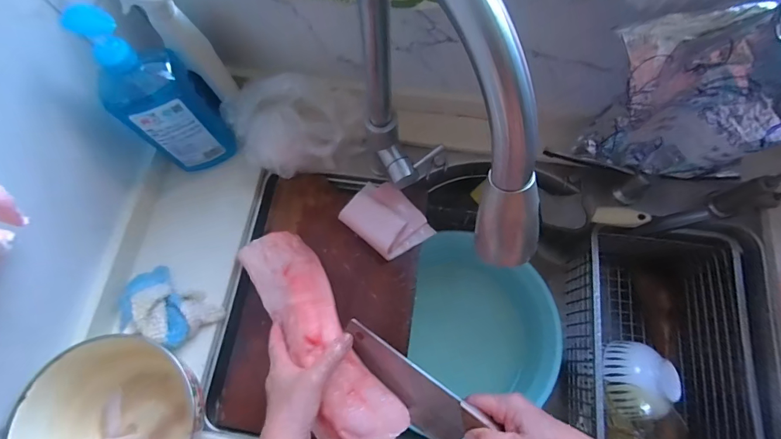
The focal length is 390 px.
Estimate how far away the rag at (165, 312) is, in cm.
52.7
